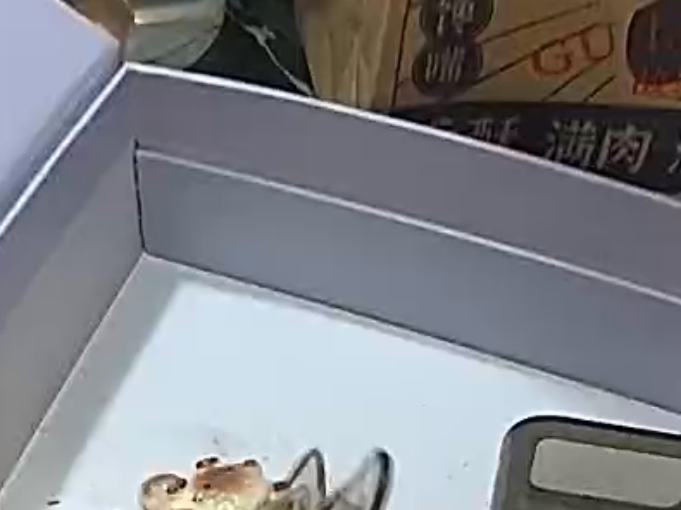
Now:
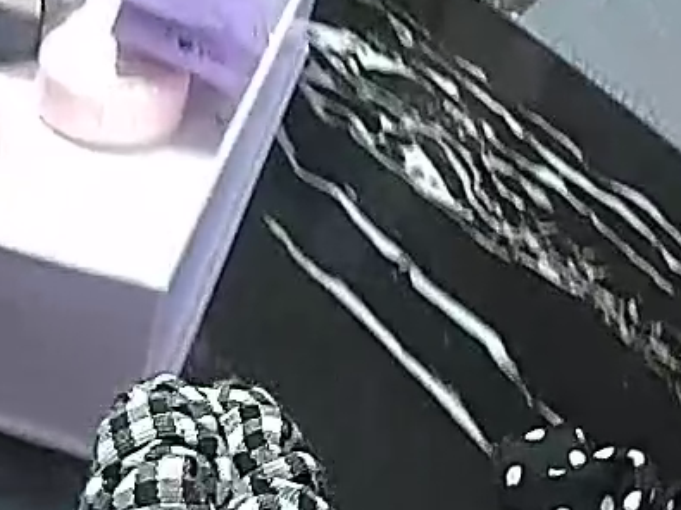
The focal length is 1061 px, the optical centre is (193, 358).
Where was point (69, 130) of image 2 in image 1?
out of view
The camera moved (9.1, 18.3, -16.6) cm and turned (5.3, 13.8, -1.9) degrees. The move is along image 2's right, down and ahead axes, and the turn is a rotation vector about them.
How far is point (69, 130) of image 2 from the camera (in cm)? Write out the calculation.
In image 1: out of view, so can't triangulate
Estimated depth: about 32.3 cm
